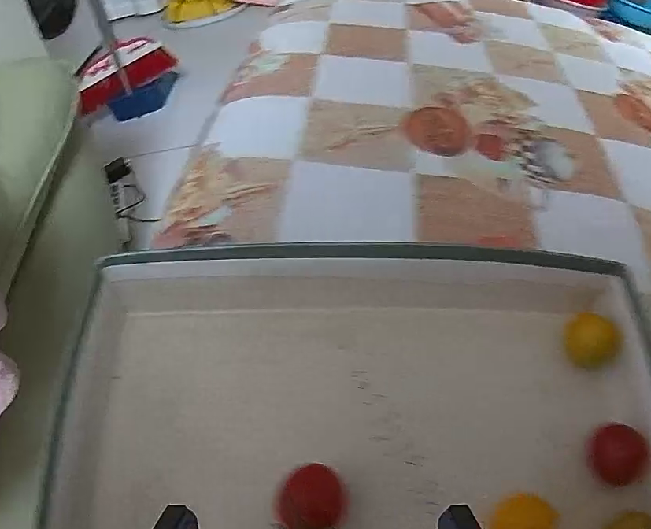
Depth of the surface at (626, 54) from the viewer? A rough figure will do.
I'd estimate 15 inches.
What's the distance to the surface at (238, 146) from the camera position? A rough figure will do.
Its depth is about 11 inches.
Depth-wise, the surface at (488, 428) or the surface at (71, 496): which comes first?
The surface at (71, 496) is nearer the lens.
